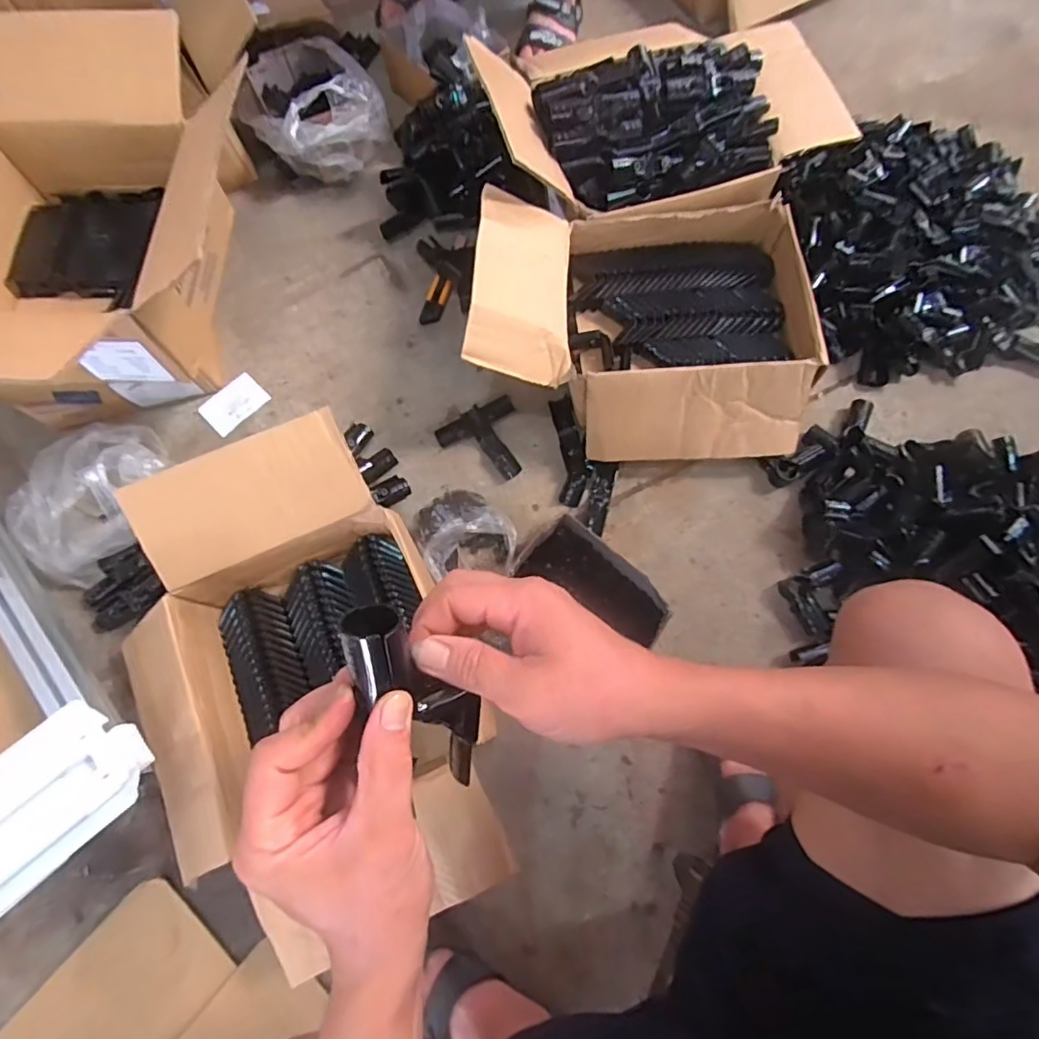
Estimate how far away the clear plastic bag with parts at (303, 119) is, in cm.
98.6
